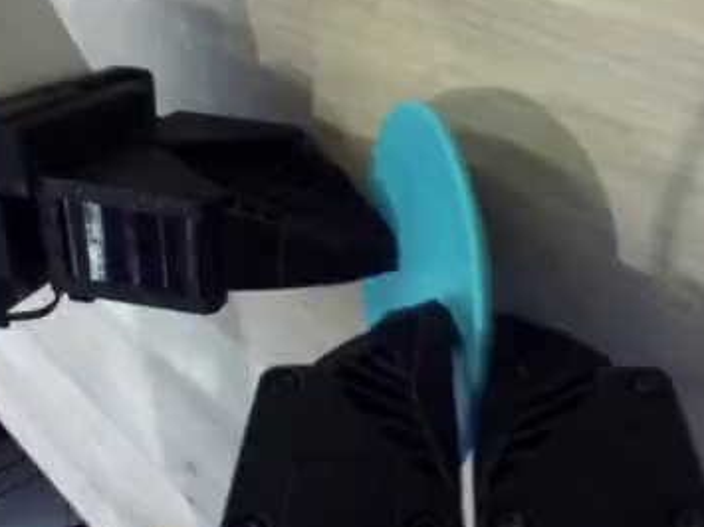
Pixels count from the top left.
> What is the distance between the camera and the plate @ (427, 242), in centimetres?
20.8
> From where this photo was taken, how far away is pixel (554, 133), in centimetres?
20.7
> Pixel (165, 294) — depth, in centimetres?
22.6
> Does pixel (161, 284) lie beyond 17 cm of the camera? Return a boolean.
True
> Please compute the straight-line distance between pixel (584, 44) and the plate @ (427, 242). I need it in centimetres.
7.0
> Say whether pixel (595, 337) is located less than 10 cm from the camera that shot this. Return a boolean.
False
